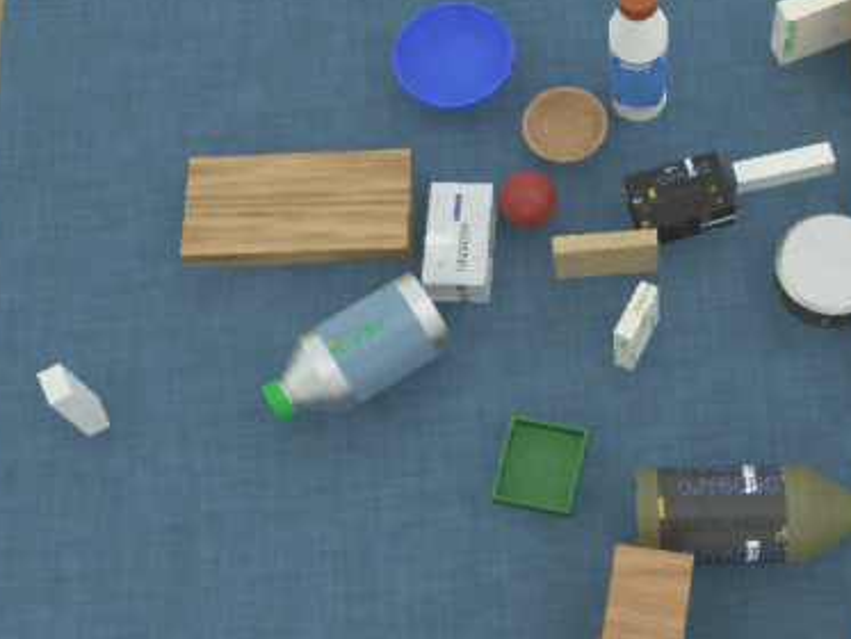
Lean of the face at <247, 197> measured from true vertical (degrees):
90°
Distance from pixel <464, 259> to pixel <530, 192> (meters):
0.073 m
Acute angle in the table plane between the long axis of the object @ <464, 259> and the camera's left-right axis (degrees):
85°
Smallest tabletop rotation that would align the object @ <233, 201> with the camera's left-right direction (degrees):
2°
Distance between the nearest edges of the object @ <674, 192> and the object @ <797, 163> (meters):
0.010 m
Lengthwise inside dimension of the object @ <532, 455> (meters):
0.060 m
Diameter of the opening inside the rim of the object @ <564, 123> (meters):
0.061 m
